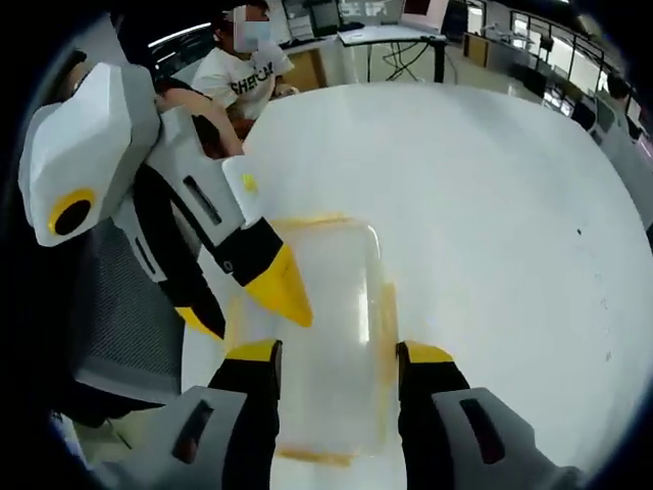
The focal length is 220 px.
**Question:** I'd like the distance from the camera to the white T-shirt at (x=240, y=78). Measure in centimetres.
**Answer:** approximately 51.6 cm

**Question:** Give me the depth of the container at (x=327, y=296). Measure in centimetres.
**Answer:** approximately 21.2 cm

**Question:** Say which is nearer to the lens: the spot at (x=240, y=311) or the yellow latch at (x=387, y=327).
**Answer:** the yellow latch at (x=387, y=327)

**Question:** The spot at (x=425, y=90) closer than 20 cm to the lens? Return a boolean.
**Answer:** false

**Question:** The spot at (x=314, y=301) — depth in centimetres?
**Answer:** approximately 21.2 cm

